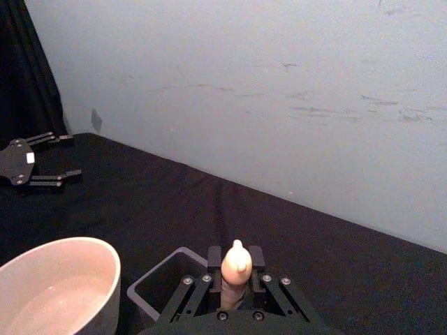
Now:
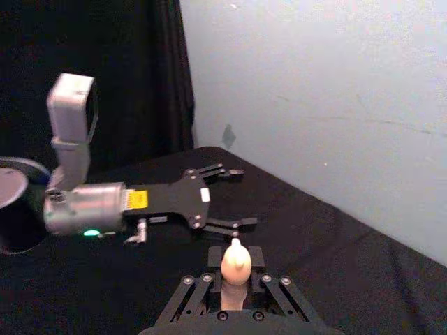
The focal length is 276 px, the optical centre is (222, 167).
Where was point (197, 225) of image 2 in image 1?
[20, 181]
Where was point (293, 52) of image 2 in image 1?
[126, 32]
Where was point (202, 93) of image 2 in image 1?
[63, 81]
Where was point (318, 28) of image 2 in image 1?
[138, 10]
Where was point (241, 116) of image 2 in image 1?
[101, 99]
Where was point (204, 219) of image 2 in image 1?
[28, 176]
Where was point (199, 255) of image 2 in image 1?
[52, 224]
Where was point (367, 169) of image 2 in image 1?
[197, 127]
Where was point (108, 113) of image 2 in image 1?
out of view
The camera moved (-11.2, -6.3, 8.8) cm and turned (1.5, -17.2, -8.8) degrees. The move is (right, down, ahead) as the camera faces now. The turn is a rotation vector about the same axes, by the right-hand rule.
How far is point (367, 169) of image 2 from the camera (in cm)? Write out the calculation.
In image 1: (197, 127)
Lens distortion: small
Corrected for the turn = (197, 127) rotated by (-1.5, 17.2, 8.8) degrees = (286, 137)
Parallax in x = 286 - 367 = -81 px
Pixels from centre = 286 - 222 = 64 px
Depth = (focal length × move right - pixels from centre × move ahead) / parallax = (276 × (-11.2) - 64 × 8.8) / (-81) = (-3091.2 - 563.2) / (-81) = -3654.4 / (-81) = 45.1 cm
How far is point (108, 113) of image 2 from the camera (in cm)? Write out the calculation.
In image 1: out of view, so can't triangulate
Depth by eye ≈ 83.6 cm
